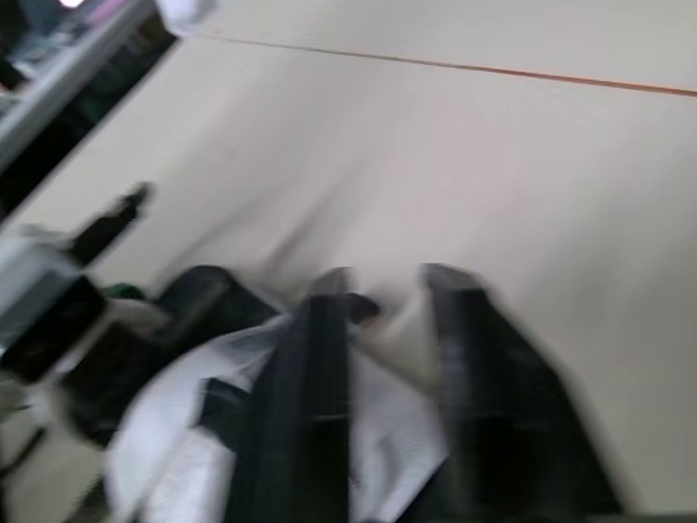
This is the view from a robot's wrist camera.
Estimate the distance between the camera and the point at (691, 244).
174 mm
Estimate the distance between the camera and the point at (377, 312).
232 mm
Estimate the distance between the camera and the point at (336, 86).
358 mm
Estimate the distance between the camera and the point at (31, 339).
169 mm
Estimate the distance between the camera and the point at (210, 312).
235 mm
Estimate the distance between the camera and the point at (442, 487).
169 mm
